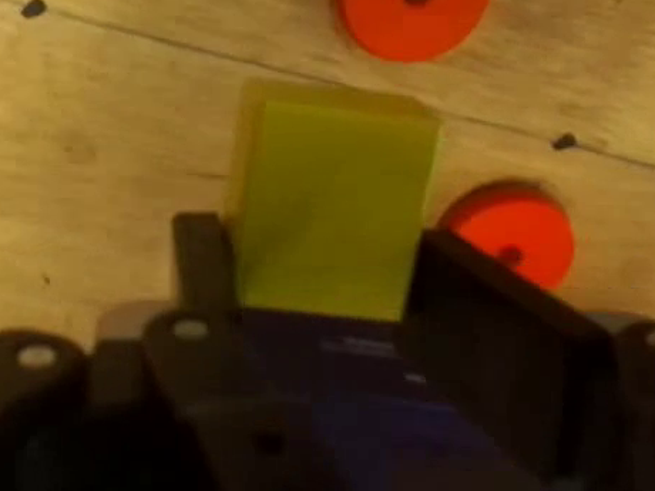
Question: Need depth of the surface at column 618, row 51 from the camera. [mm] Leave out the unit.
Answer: 282

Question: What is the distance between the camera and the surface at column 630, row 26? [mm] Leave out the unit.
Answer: 279

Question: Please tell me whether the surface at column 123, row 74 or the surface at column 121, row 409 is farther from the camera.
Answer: surface at column 123, row 74

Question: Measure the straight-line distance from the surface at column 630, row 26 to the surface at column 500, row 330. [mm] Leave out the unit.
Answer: 162

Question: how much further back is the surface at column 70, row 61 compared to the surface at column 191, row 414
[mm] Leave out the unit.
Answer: 149

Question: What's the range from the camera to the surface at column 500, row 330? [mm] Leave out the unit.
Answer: 141

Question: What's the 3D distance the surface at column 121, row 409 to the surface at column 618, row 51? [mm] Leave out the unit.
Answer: 202

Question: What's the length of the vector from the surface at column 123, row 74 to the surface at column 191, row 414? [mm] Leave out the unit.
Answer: 170

